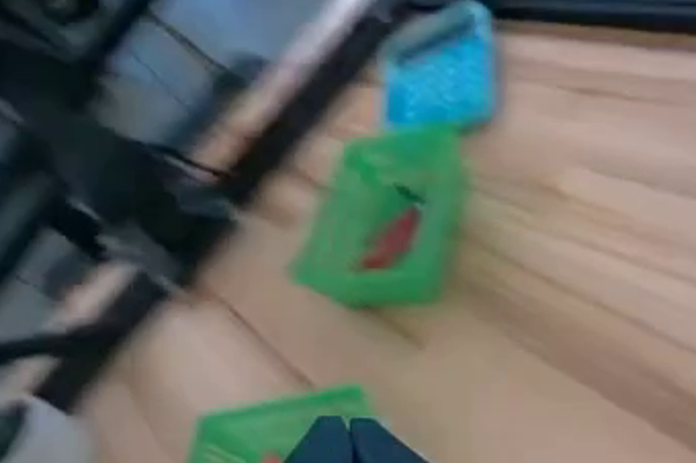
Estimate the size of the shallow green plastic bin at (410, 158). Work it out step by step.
Real span ≈ 16.0 cm
Opposite edges: (354, 303), (436, 127)
Apparent span = sqrt((436 - 354)^2 + (303 - 127)^2) = 194 px
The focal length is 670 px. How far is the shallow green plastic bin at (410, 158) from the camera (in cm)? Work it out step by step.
Distance = focal length * real span / apparent span = 670 * 16.0 / 194 = 55.3 cm
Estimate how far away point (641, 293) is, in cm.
41.4
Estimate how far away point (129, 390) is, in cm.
69.7
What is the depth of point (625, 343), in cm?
40.3
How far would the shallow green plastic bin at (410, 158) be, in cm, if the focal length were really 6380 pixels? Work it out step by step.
Distance = focal length * real span / apparent span = 6380 * 16.0 / 194 = 526.2 cm
